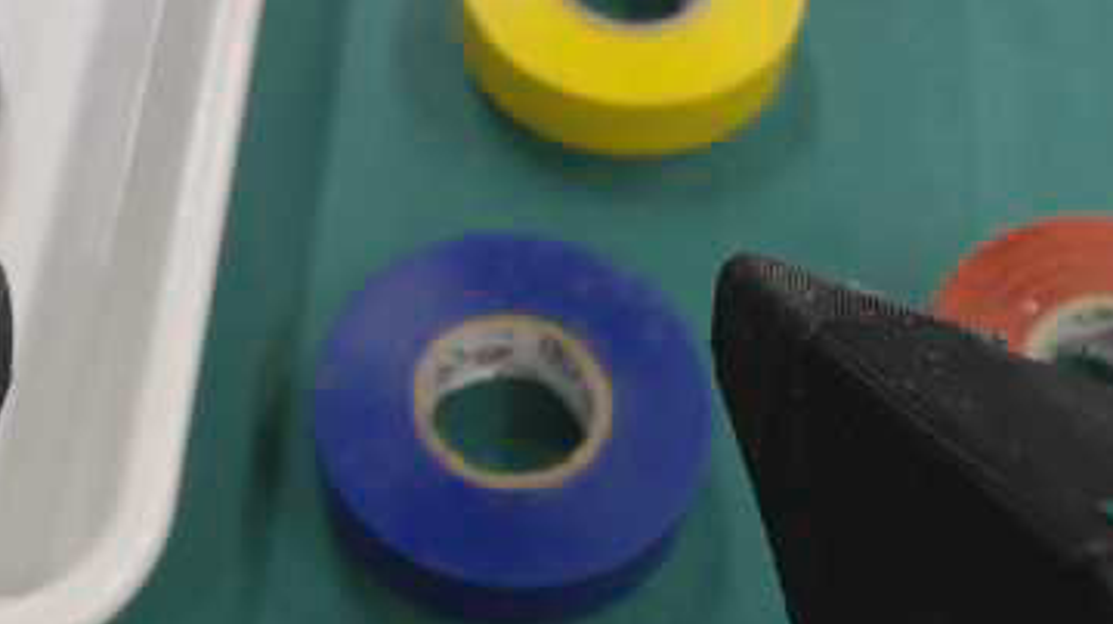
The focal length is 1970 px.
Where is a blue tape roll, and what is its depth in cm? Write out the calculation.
Location: (493, 548)
Opposite edges: (315, 380), (699, 476)
Span in the image = sqrt((699 - 315)**2 + (476 - 380)**2) = 396 px
True span ~ 7.3 cm
Distance from the camera = focal length * true span / span in the image = 1970 * 7.3 / 396 = 36.3 cm
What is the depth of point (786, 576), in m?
0.144
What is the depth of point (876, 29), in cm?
44.2
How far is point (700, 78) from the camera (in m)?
0.411
